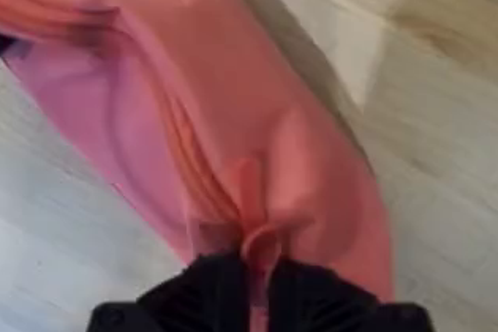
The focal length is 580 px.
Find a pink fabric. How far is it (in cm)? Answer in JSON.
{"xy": [152, 68], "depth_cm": 19.8}
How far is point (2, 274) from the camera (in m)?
0.33
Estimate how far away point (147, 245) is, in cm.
30.3
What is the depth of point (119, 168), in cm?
23.0
